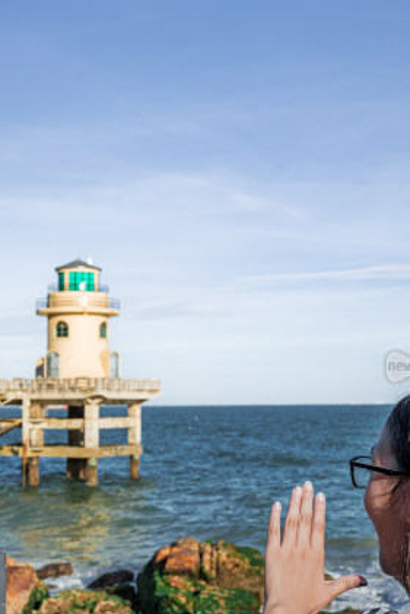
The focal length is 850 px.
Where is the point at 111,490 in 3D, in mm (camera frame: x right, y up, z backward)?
(-3491, -6921, -31311)

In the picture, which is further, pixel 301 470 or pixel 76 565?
pixel 301 470

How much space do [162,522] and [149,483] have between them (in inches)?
419

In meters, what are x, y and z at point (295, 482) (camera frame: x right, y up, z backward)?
(3.55, -6.91, -32.70)

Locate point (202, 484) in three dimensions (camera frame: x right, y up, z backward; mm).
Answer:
(-117, -7065, -32936)

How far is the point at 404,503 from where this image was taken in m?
1.38

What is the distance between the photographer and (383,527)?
142 centimetres

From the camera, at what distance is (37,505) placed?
2691 centimetres

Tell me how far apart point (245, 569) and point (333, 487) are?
1952cm

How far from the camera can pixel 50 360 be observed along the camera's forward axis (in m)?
32.5

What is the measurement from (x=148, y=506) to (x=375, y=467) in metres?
26.4

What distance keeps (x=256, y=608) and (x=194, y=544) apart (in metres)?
2.82

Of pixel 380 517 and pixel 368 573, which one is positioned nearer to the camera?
pixel 380 517

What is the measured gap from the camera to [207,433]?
74.8 metres

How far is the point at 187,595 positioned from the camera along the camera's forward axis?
399 inches

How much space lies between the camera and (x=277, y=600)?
4.44ft

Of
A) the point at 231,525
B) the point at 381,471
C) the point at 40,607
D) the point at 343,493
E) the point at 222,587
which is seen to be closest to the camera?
the point at 381,471

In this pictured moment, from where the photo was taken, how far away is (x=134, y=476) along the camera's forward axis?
33.2 meters

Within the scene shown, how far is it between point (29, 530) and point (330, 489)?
1187 centimetres

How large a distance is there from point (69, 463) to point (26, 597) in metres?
25.8

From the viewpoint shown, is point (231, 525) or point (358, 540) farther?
point (231, 525)

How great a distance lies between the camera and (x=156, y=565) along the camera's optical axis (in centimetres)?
1233

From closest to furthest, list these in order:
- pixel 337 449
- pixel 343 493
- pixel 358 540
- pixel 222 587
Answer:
pixel 222 587 → pixel 358 540 → pixel 343 493 → pixel 337 449
